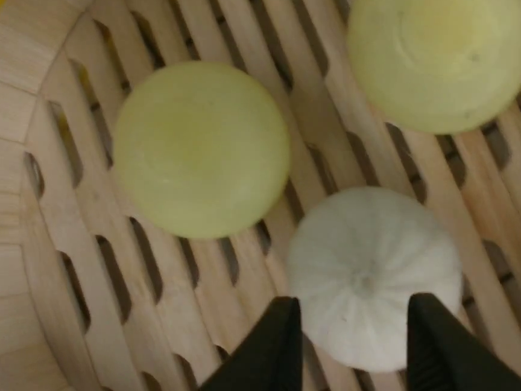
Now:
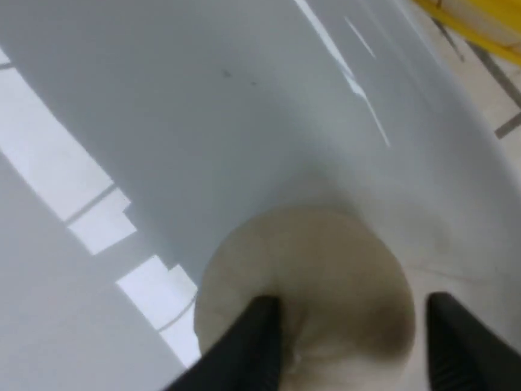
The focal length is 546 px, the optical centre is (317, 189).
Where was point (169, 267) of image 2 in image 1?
out of view
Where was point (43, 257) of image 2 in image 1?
out of view
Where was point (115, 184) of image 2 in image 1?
out of view
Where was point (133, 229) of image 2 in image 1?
out of view
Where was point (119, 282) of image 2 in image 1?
out of view
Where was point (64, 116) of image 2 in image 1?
out of view
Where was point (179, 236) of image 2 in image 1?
out of view
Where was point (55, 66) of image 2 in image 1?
out of view
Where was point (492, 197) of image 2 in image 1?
out of view
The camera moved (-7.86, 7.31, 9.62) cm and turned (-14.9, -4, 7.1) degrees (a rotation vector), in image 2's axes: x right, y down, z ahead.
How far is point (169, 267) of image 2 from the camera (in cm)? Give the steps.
Same point in image 1: out of view, so can't triangulate
Depth by eye ≈ 15.2 cm
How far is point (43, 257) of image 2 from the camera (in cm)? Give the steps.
Same point in image 1: out of view, so can't triangulate
Depth by eye ≈ 16.0 cm
